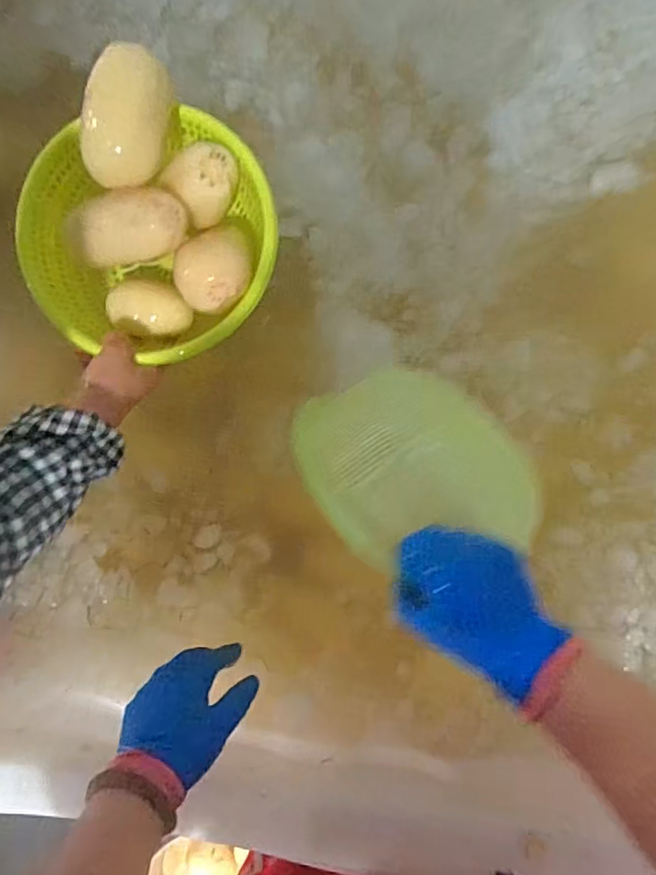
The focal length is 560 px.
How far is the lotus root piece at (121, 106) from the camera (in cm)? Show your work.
Edges: (137, 43), (113, 189)
Actual size ~ 14.0 cm
Size in pixels = sqrt((137 - 113)**2 + (189 - 43)**2) = 148 px
Depth = focal length * actual size / size in pixels = 560 * 14.0 / 148 = 53.0 cm
